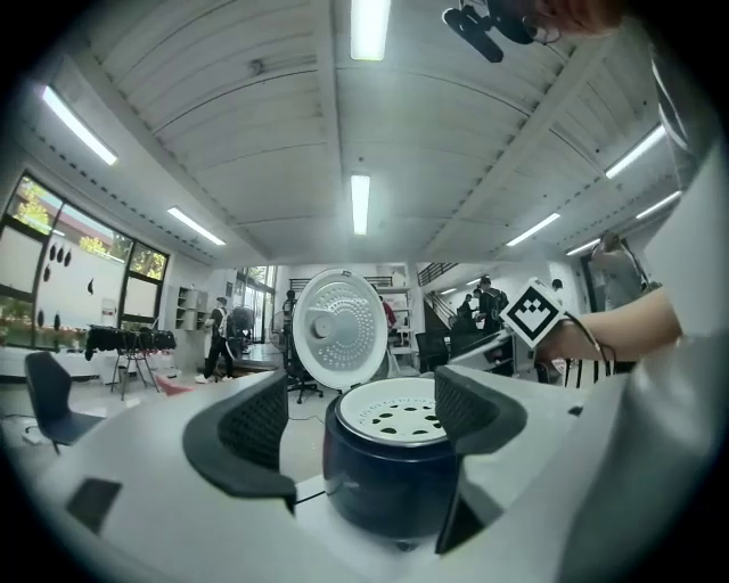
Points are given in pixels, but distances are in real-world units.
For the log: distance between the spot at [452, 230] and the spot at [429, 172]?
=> It comes to 4.8 ft.
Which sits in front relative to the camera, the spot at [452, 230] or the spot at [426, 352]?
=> Looks like the spot at [426, 352].
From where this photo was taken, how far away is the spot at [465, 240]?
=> Somewhere near 11.3 ft.
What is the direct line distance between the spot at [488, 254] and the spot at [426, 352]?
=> Roughly 11.6 ft.
